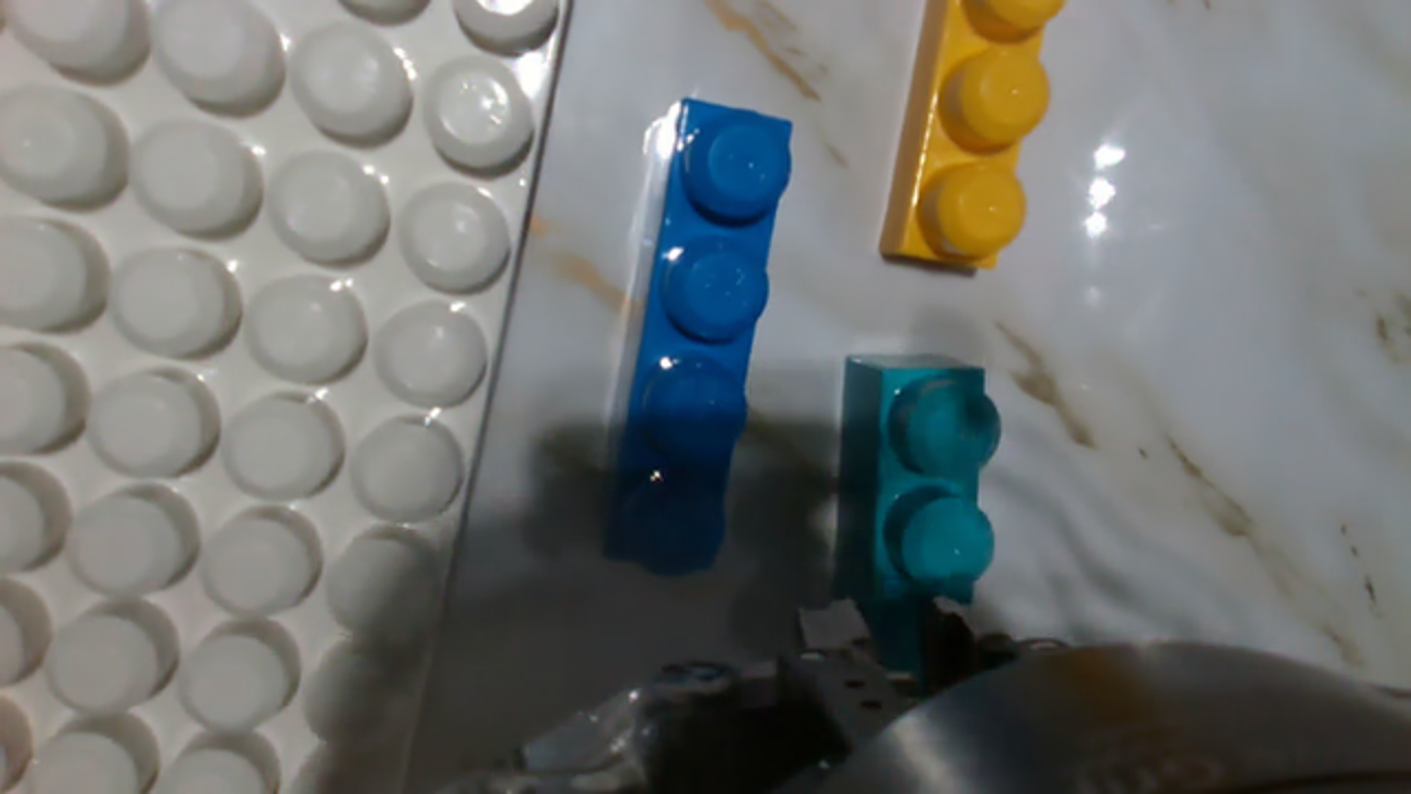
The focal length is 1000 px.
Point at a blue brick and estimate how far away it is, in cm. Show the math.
Position in the image: (708, 294)
Opposite edges: (656, 573), (741, 111)
Span in pixels = sqrt((741 - 656)^2 + (573 - 111)^2) = 470 px
Real span: about 12.0 cm
Depth = focal length * real span / span in pixels = 1000 * 12.0 / 470 = 25.5 cm
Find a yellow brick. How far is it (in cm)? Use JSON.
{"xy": [977, 106], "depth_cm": 27.9}
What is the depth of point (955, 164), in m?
0.296
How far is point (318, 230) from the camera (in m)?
0.251
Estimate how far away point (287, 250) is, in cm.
26.2
